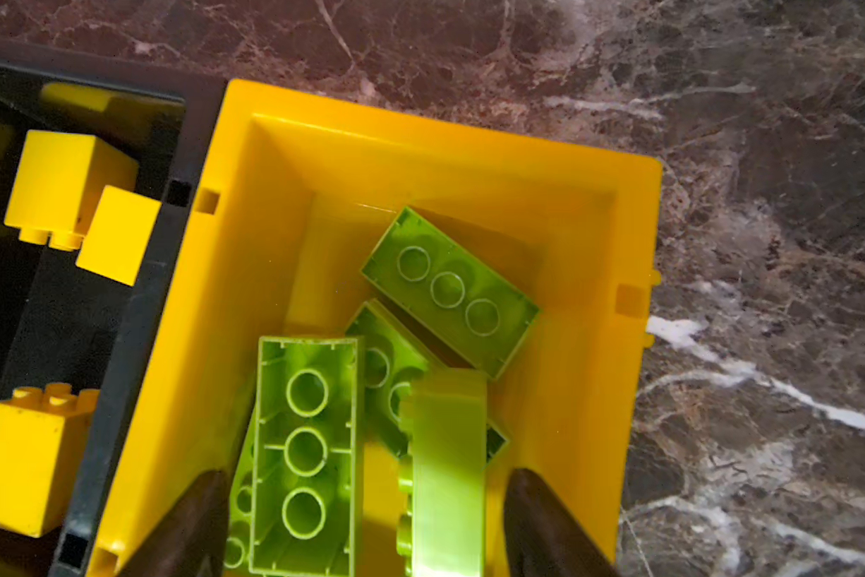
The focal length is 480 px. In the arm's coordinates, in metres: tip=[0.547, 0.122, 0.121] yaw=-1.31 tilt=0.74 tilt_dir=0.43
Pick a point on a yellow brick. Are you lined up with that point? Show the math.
Yellow brick: at (125, 216)
Spot straight below the gripper: (389, 440)
Offset right in the image ≈ -0.101 m
Offset up in the image ≈ 0.076 m
Image right, in the arm's axes = (cos(yaw), sin(yaw)) = (cos(-1.31), sin(-1.31)) = (0.258, -0.966)
Image up, in the arm's axes = (-sin(yaw), cos(yaw)) = (0.966, 0.258)
Move = offset right * image right + offset up * image up = -0.101 * (0.258, -0.966) + 0.076 * (0.966, 0.258) = (0.047, 0.117) m
Goal = tip + move = (0.547, 0.122) + (0.047, 0.117) = (0.594, 0.239) m
Distance to move = sqrt(0.047^2 + 0.117^2) = 0.126 m
Lined up (within 0.02 m)? 0.126 >= 0.02, so no
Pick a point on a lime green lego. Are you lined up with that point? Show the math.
Lime green lego: at (440, 284)
Spot straight below the gripper: (389, 440)
Offset right in the image ≈ 0.019 m
Offset up in the image ≈ 0.050 m
Image right, in the arm's axes = (cos(yaw), sin(yaw)) = (cos(-1.31), sin(-1.31)) = (0.258, -0.966)
Image up, in the arm's axes = (-sin(yaw), cos(yaw)) = (0.966, 0.258)
Move = offset right * image right + offset up * image up = 0.019 * (0.258, -0.966) + 0.050 * (0.966, 0.258) = (0.053, -0.005) m
Goal = tip + move = (0.547, 0.122) + (0.053, -0.005) = (0.600, 0.117) m
Distance to move = sqrt(0.053^2 + (-0.005)^2) = 0.053 m
Lined up (within 0.02 m)? 0.053 >= 0.02, so no
